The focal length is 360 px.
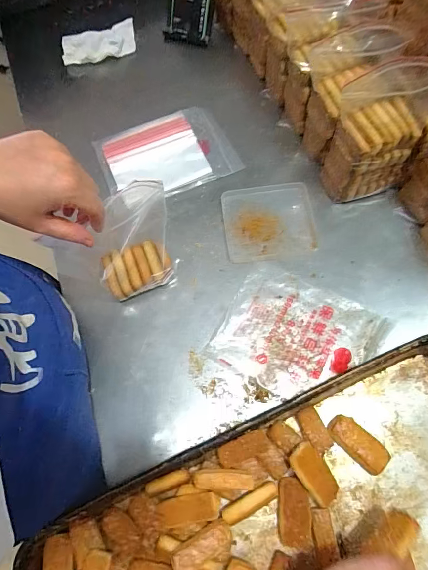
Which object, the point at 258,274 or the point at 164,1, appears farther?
the point at 164,1

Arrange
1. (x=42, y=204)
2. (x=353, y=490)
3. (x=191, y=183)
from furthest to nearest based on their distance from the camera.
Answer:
(x=191, y=183) > (x=353, y=490) > (x=42, y=204)

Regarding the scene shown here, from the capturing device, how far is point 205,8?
71.7 cm

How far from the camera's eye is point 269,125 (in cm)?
67.7

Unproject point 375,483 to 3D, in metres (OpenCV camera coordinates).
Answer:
(0.204, 0.251, 0.451)

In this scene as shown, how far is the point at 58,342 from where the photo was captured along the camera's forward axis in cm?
40.0

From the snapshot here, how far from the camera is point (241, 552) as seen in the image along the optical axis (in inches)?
17.07

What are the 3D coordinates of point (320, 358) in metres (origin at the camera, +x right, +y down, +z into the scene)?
(0.151, 0.104, 0.508)

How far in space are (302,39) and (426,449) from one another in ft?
2.06

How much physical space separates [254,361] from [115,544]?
28.2 cm

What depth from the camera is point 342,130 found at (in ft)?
1.67

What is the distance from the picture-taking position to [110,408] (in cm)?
50.2

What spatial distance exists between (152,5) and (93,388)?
2.767 feet

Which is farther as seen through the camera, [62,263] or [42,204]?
[62,263]

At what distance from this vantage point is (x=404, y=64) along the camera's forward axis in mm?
459

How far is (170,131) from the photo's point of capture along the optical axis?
641mm

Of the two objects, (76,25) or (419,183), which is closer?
(419,183)

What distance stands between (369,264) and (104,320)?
0.42 metres

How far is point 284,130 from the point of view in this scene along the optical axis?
0.66 m

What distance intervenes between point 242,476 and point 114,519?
169 mm

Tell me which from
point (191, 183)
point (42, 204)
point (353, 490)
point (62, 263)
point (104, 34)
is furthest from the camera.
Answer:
point (104, 34)

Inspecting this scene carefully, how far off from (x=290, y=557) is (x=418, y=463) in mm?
198

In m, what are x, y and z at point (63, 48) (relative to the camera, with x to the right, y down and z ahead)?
(-0.323, -0.506, 0.765)
